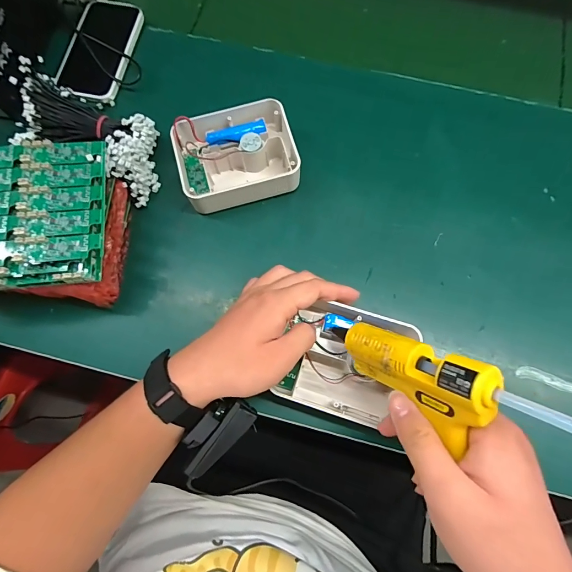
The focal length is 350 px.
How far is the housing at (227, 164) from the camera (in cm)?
39.2
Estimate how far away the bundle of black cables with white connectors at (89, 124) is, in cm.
38.7
